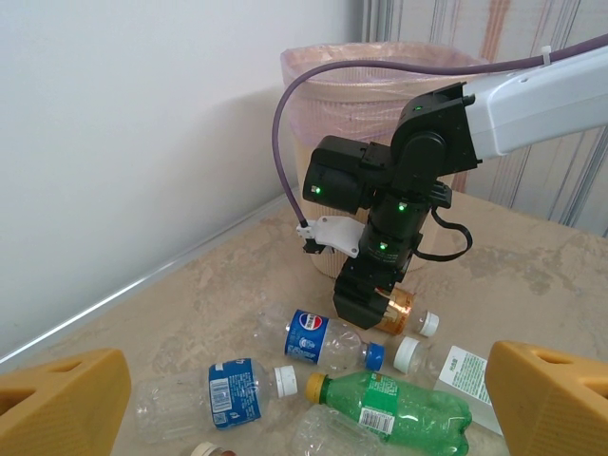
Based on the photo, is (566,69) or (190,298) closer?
(566,69)

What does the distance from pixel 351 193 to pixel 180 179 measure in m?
0.42

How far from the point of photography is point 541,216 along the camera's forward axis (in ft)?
2.50

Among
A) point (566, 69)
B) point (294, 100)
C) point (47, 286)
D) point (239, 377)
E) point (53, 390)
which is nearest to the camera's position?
point (53, 390)

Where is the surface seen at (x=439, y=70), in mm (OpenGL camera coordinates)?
(145, 161, -383)

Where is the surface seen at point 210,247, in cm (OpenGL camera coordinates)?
(-16.1, -3.9, -66.6)

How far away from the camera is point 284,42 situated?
0.74 meters

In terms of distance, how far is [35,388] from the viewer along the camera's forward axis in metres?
0.07

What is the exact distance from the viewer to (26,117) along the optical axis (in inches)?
18.70

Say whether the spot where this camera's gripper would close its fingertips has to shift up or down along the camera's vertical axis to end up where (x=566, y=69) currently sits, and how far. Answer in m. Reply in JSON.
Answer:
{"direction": "up", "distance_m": 0.139}

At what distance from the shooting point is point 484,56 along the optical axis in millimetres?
707

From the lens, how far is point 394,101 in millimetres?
402

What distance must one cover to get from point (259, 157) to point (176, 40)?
28.8 cm

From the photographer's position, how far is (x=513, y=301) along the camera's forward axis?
52.7cm

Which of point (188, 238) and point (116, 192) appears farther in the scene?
point (188, 238)

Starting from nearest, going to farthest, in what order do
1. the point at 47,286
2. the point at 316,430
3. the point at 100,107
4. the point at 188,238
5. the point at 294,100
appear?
the point at 316,430 < the point at 294,100 < the point at 100,107 < the point at 47,286 < the point at 188,238

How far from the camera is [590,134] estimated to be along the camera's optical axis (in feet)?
2.12

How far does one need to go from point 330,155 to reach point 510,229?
1.579ft

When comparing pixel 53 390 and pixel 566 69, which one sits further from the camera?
pixel 566 69

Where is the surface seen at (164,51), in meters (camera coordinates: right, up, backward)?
(-0.211, 0.271, -0.574)

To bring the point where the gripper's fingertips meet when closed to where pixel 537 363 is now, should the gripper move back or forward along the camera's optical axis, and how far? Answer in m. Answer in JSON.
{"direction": "back", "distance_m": 0.019}

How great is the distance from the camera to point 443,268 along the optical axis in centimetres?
59.3

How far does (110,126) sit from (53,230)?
17.7 centimetres

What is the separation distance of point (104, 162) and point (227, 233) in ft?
0.79

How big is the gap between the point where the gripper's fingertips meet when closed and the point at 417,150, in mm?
249

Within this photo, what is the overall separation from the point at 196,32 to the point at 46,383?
64.0 centimetres

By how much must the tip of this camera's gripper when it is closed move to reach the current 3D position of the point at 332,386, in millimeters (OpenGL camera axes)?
(33, -134, -293)
